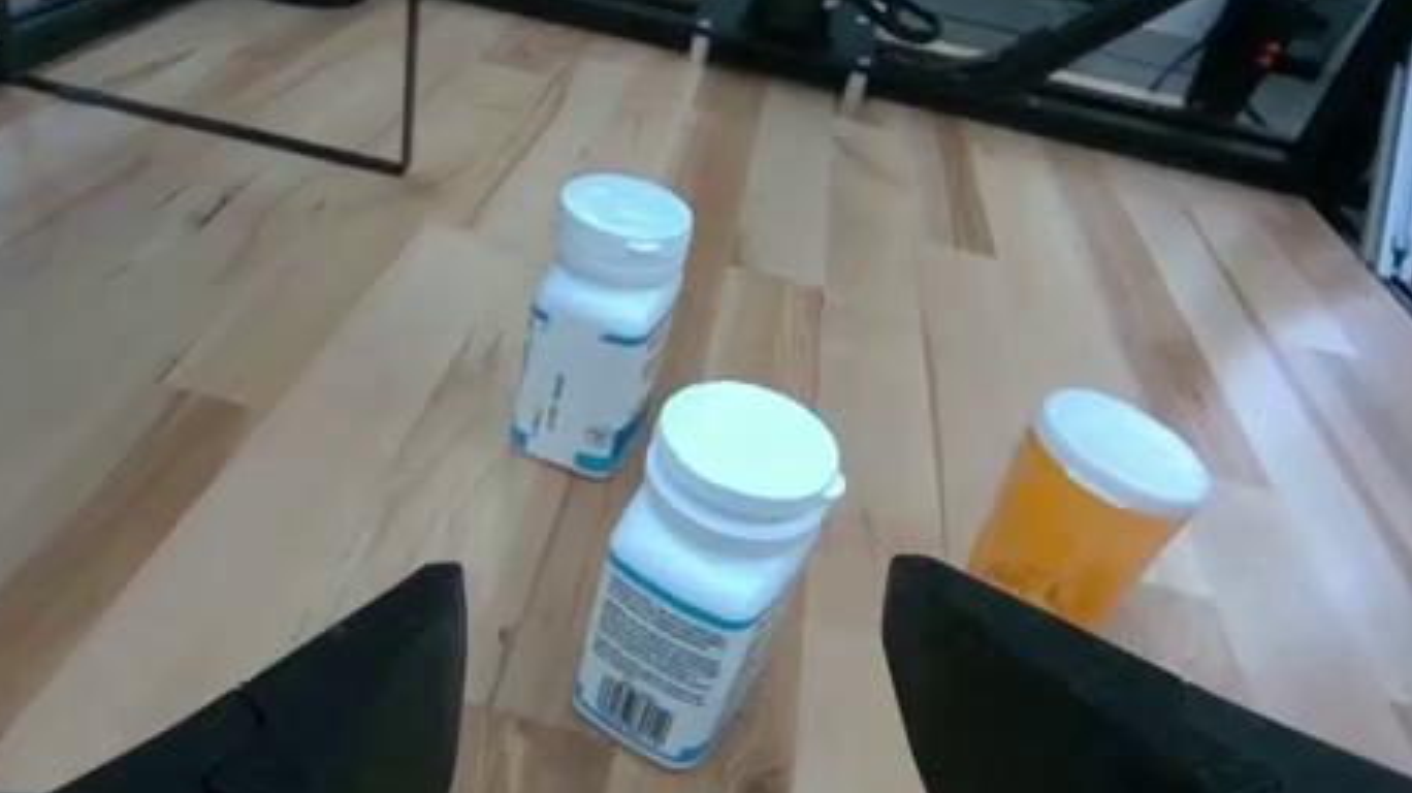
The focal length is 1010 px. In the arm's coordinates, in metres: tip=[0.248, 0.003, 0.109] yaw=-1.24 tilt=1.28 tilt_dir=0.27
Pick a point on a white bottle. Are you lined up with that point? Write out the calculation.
White bottle: at (741, 487)
Where the gripper would land if lowered straight down: below the picture
Gap right in the picture ≈ 0.029 m
Gap up in the picture ≈ 0.076 m
Picture right, in the arm's axes = (cos(yaw), sin(yaw)) = (cos(-1.24), sin(-1.24)) = (0.325, -0.946)
Picture up, in the arm's axes = (-sin(yaw), cos(yaw)) = (0.946, 0.325)
Move = gap right × picture right + gap up × picture up = 0.029 × (0.325, -0.946) + 0.076 × (0.946, 0.325) = (0.081, -0.003) m
Goal = tip + move = (0.248, 0.003) + (0.081, -0.003) = (0.329, 0.000) m
Length of the move = √(0.081² + (-0.003)²) = 0.081 m
Lined up (within 0.02 m)? 0.081 ≥ 0.02, so no
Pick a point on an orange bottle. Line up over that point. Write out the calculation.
Orange bottle: at (1106, 484)
Where the gripper would land if lowered straight down: below the picture
Gap right in the picture ≈ 0.132 m
Gap up in the picture ≈ 0.114 m
Picture right, in the arm's axes = (cos(yaw), sin(yaw)) = (cos(-1.24), sin(-1.24)) = (0.325, -0.946)
Picture up, in the arm's axes = (-sin(yaw), cos(yaw)) = (0.946, 0.325)
Move = gap right × picture right + gap up × picture up = 0.132 × (0.325, -0.946) + 0.114 × (0.946, 0.325) = (0.151, -0.088) m
Goal = tip + move = (0.248, 0.003) + (0.151, -0.088) = (0.399, -0.085) m
Length of the move = √(0.151² + (-0.088)²) = 0.175 m
Already lined up (within 0.02 m)? 0.175 ≥ 0.02, so no
